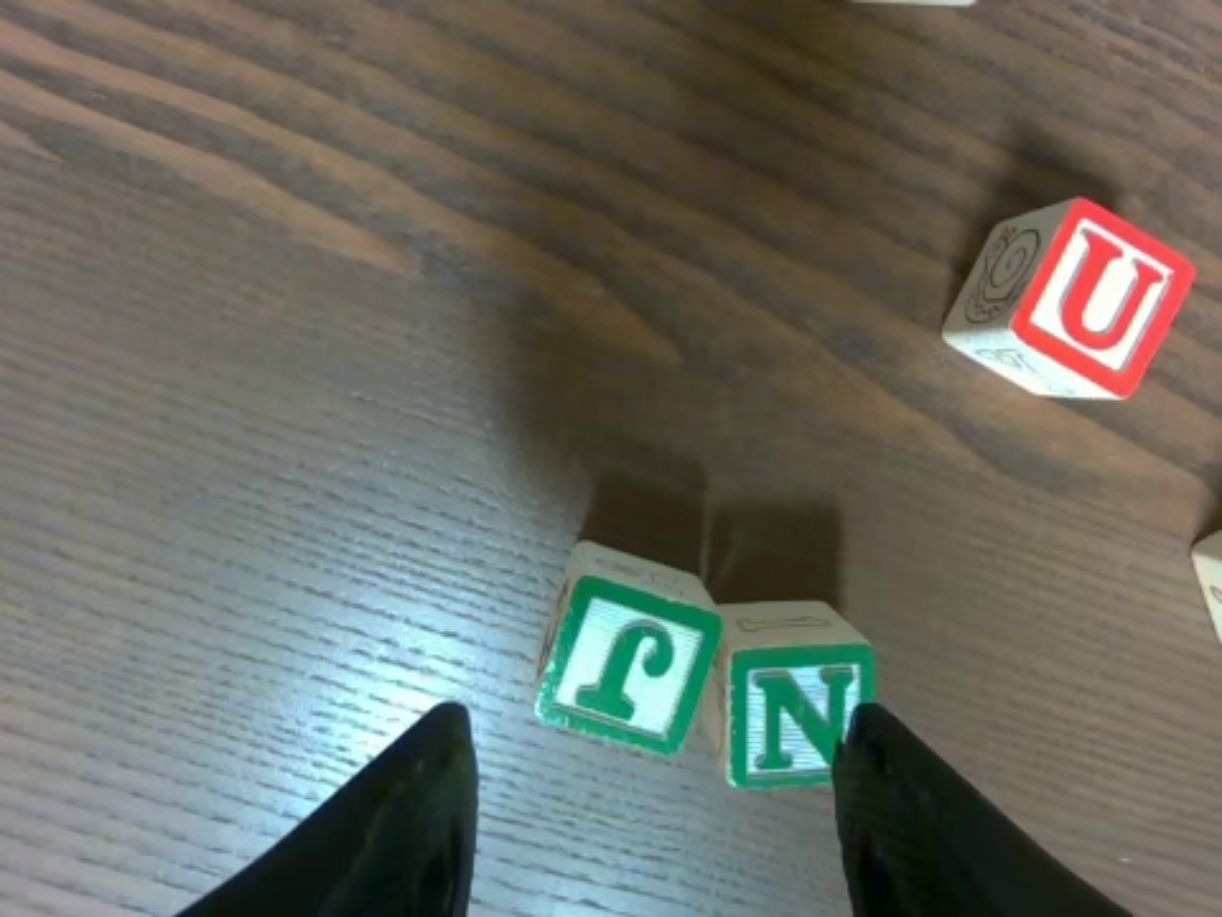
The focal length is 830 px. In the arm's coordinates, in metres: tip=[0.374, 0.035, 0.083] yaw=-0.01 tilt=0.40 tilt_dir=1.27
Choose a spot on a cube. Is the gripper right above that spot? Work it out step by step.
Cube: pixel (630, 645)
Going straight down, the gripper lands at: (604, 615)
Error right in the image: about 0.005 m
Error up in the image: about -0.006 m
Image right, in the arm's axes = (cos(yaw), sin(yaw)) = (cos(-0.01), sin(-0.01)) = (1.000, -0.010)
Image up, in the arm's axes = (-sin(yaw), cos(yaw)) = (0.010, 1.000)
Move = error right * image right + error up * image up = 0.005 * (1.000, -0.010) + (-0.006) * (0.010, 1.000) = (0.005, -0.006) m
Goal = tip + move = (0.374, 0.035) + (0.005, -0.006) = (0.379, 0.029) m
Distance to move = sqrt(0.005^2 + (-0.006)^2) = 0.008 m
Lined up (within 0.02 m)? 0.008 < 0.02, so yes
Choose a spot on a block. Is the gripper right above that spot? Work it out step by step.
Block: pixel (1078, 289)
Going straight down, the gripper lands at: (604, 615)
Error right in the image: about 0.091 m
Error up in the image: about 0.064 m
Image right, in the arm's axes = (cos(yaw), sin(yaw)) = (cos(-0.01), sin(-0.01)) = (1.000, -0.010)
Image up, in the arm's axes = (-sin(yaw), cos(yaw)) = (0.010, 1.000)
Move = error right * image right + error up * image up = 0.091 * (1.000, -0.010) + 0.064 * (0.010, 1.000) = (0.092, 0.063) m
Goal = tip + move = (0.374, 0.035) + (0.092, 0.063) = (0.466, 0.098) m
Distance to move = sqrt(0.092^2 + 0.063^2) = 0.112 m
Lined up (within 0.02 m)? 0.112 >= 0.02, so no
